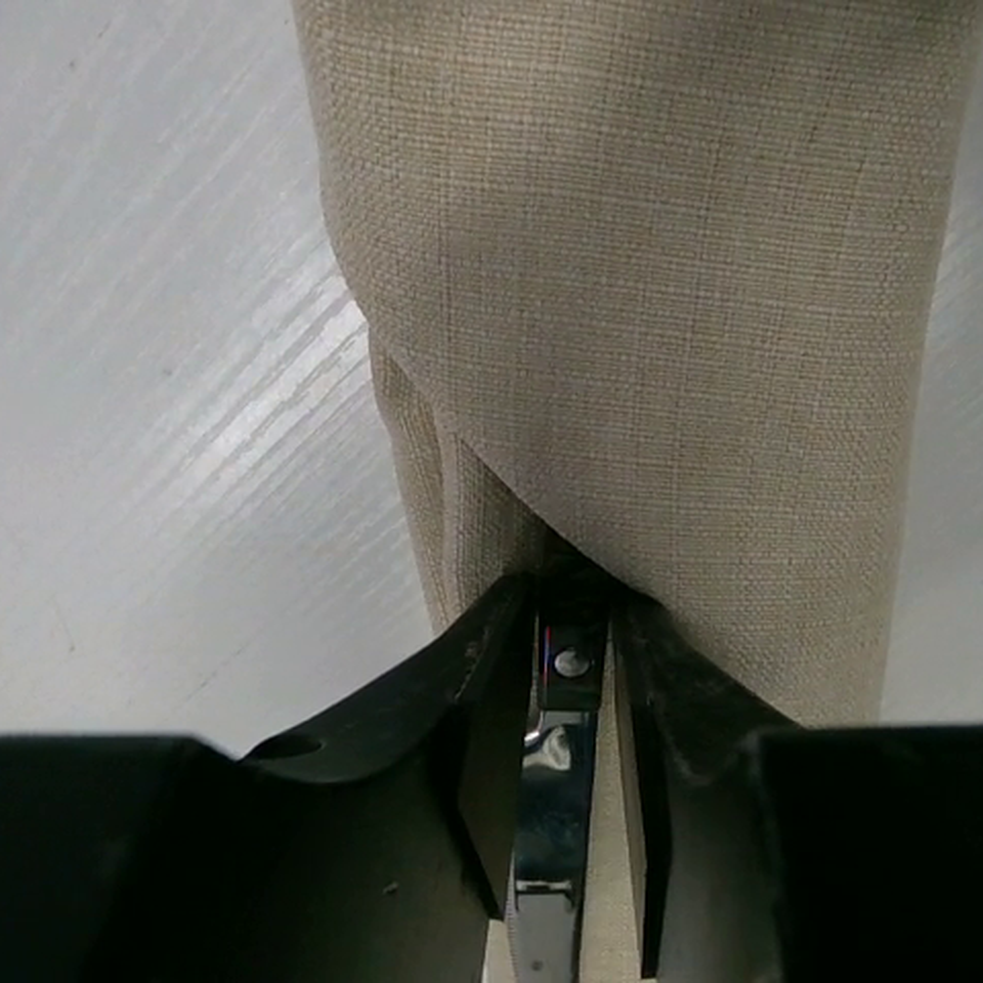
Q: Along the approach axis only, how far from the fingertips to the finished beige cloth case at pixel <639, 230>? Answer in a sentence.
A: Depth-wise, along the approach, the finished beige cloth case at pixel <639, 230> lies in front of the fingers by 10mm.
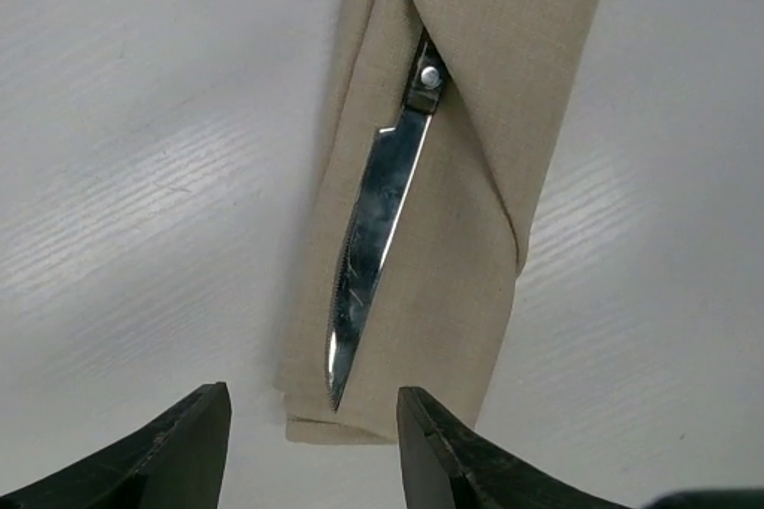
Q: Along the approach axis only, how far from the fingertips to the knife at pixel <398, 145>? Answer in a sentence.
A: Depth-wise, along the approach, the knife at pixel <398, 145> lies in front of the fingers by 106mm.
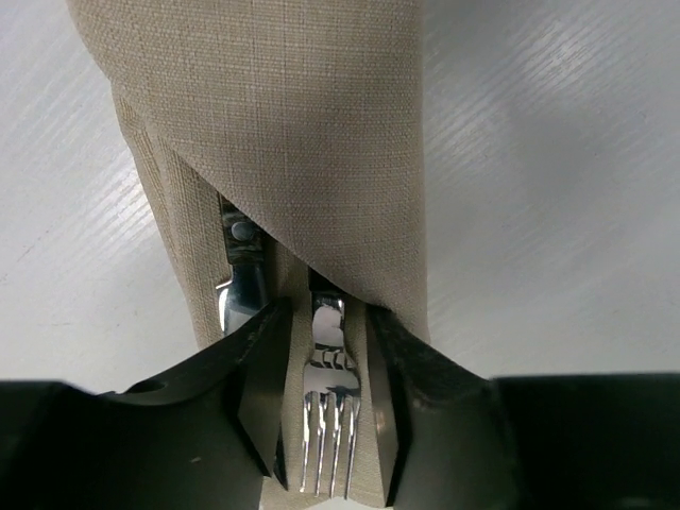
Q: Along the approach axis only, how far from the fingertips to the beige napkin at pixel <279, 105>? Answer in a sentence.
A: Depth-wise, along the approach, the beige napkin at pixel <279, 105> lies in front of the fingers by 20mm.
